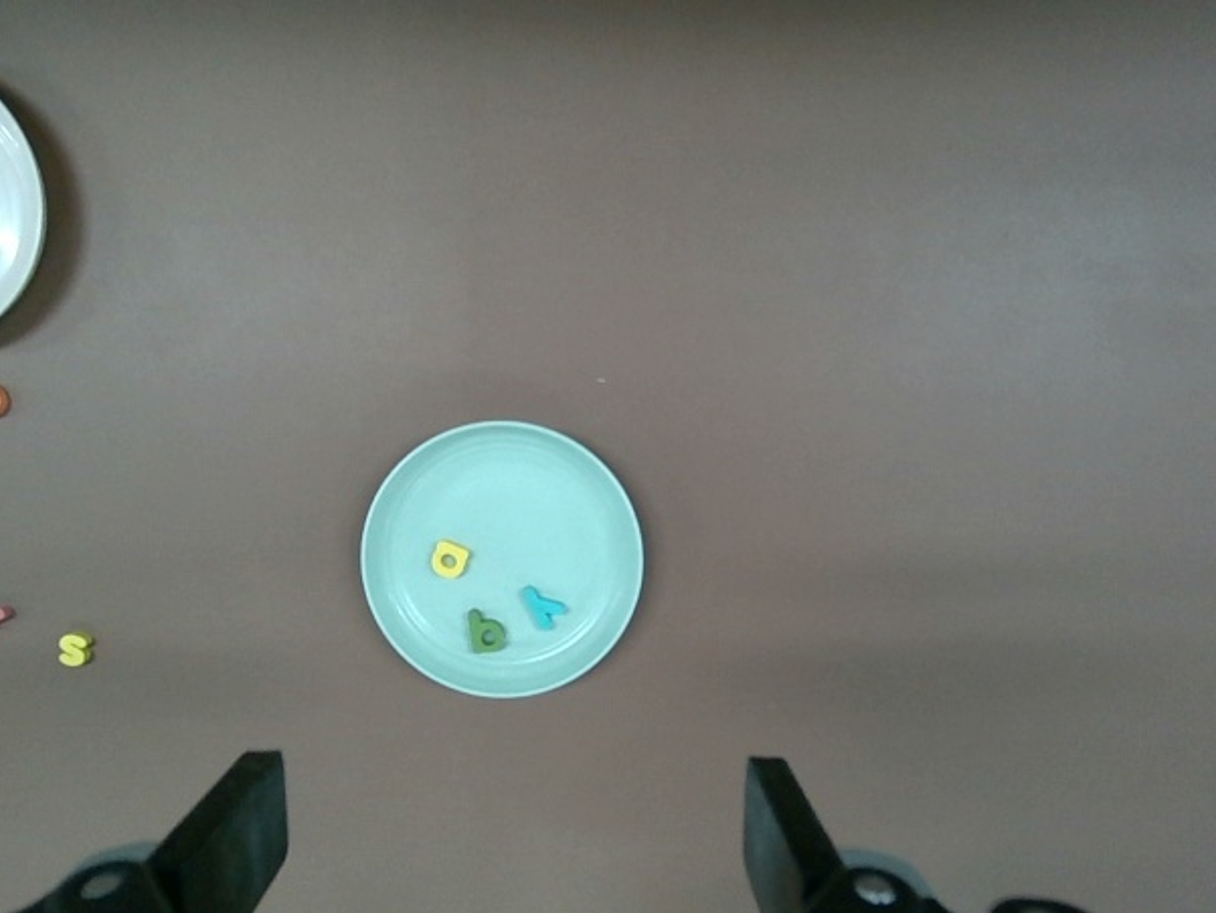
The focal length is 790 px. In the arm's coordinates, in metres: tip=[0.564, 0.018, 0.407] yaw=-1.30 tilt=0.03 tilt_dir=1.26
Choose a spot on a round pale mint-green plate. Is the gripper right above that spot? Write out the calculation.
Round pale mint-green plate: at (539, 511)
Where the gripper would land: (569, 517)
Offset right in the picture ≈ -0.022 m
Offset up in the picture ≈ 0.004 m
Picture right, in the arm's axes = (cos(yaw), sin(yaw)) = (cos(-1.30), sin(-1.30)) = (0.267, -0.964)
Picture up, in the arm's axes = (-sin(yaw), cos(yaw)) = (0.964, 0.267)
Move = offset right · picture right + offset up · picture up = -0.022 · (0.267, -0.964) + 0.004 · (0.964, 0.267) = (-0.002, 0.022) m
New position = tip + move = (0.564, 0.018) + (-0.002, 0.022) = (0.562, 0.040) m
Distance to move = √((-0.002)² + 0.022²) = 0.022 m
Lined up (within 0.02 m)? 0.022 ≥ 0.02, so no
